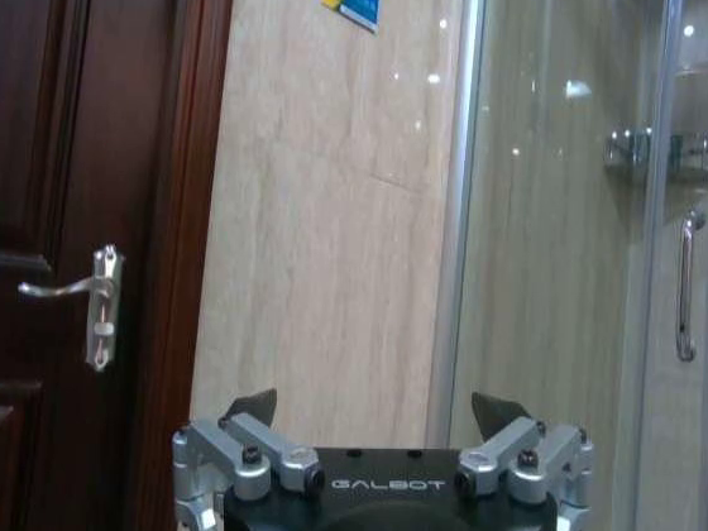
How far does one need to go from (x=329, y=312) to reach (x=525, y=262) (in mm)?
495

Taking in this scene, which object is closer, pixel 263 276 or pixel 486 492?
pixel 486 492

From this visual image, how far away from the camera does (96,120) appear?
62.8 centimetres

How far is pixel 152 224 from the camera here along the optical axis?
61.1 centimetres

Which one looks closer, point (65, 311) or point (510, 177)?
point (65, 311)

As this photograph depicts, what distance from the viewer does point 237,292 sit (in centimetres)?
64.9

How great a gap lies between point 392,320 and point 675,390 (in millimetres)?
440

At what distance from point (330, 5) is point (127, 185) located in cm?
41.5

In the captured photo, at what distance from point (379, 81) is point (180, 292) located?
466 millimetres

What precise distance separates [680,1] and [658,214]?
234 millimetres

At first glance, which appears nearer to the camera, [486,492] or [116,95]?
[486,492]

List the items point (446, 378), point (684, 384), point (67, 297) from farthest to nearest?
point (446, 378), point (67, 297), point (684, 384)

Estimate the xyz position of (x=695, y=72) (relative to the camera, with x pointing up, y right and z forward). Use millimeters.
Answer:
(201, 476, 568)

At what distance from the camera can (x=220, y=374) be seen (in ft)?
2.088

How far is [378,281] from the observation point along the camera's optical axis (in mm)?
785

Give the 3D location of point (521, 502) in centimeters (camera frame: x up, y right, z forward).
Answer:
(-5.1, 4.8, 11.7)

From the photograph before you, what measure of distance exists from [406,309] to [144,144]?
1.686 feet

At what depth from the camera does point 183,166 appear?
0.593 metres

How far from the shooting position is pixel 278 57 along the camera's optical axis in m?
0.686

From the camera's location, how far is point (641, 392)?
0.564m

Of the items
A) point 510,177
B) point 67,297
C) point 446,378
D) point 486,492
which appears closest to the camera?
point 486,492

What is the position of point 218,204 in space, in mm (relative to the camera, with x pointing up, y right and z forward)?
(71, -209, 635)

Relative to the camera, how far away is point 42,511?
0.595 metres
